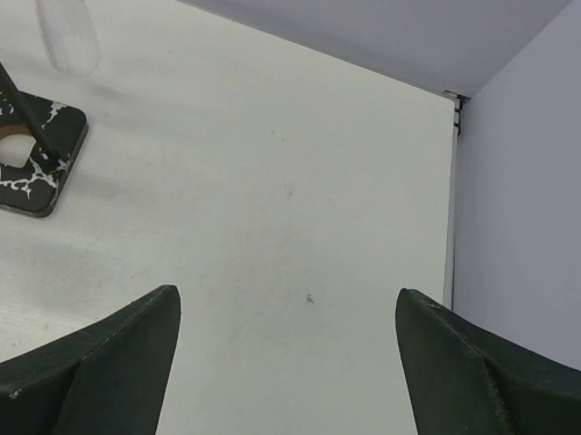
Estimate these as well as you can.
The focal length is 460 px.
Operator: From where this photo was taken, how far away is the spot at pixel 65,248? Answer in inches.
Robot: 20 inches
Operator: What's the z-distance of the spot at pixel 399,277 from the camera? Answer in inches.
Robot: 23 inches
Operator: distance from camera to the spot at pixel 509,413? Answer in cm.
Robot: 7 centimetres
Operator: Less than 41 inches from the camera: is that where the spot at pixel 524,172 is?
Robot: yep
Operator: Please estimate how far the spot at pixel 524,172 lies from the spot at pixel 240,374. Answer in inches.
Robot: 17 inches
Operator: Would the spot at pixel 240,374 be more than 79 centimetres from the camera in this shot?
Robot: nope
